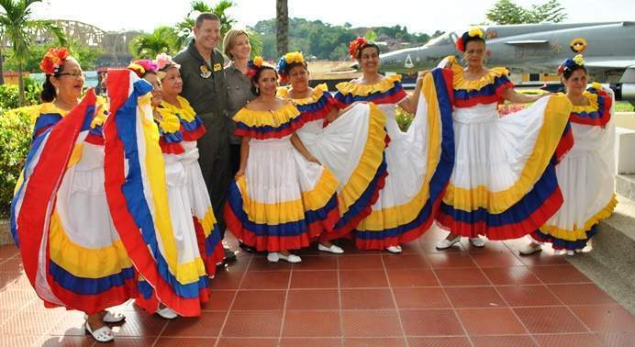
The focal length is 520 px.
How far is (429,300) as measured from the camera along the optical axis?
11.5 ft

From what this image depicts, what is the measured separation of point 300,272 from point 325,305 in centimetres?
63

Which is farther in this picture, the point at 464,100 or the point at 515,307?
the point at 464,100

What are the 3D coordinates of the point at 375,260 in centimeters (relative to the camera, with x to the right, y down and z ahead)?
(48, 72, 429)

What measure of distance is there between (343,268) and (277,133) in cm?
119

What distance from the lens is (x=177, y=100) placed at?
363cm

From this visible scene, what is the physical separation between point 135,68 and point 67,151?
2.30ft

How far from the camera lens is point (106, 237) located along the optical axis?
3025mm

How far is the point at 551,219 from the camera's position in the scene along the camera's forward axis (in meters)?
4.14

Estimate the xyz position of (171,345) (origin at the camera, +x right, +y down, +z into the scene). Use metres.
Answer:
(-0.86, 1.01, 3.04)

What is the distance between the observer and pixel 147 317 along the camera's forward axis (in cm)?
340

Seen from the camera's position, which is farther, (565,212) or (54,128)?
(565,212)

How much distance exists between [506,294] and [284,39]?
23.2 feet

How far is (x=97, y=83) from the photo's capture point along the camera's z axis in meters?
26.8

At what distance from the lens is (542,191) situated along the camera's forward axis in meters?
4.05

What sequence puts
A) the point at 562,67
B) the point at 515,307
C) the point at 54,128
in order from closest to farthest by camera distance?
the point at 54,128, the point at 515,307, the point at 562,67

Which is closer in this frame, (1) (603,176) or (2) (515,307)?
(2) (515,307)

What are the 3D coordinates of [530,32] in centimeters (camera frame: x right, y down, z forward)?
(688, -454, 1672)

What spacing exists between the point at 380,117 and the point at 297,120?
69cm

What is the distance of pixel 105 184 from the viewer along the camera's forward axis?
2.82 meters

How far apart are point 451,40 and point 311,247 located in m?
14.7

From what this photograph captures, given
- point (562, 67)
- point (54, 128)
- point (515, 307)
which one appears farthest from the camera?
point (562, 67)

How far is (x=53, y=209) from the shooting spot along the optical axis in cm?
291
